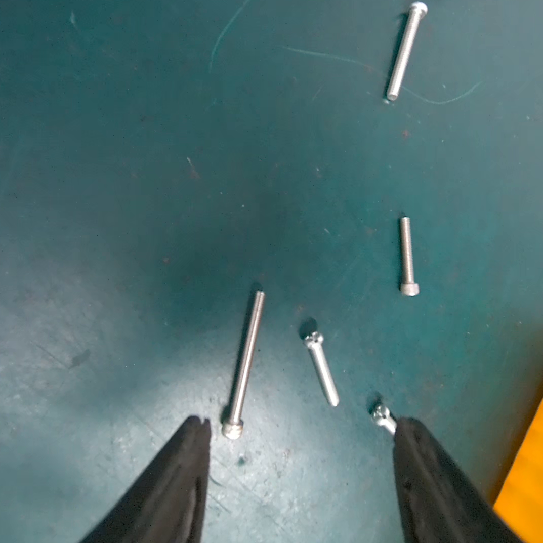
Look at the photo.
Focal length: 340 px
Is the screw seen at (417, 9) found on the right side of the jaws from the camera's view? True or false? True.
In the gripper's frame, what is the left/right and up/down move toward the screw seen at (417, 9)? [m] right by 0.053; up by 0.109
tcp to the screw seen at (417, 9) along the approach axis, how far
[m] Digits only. 0.125
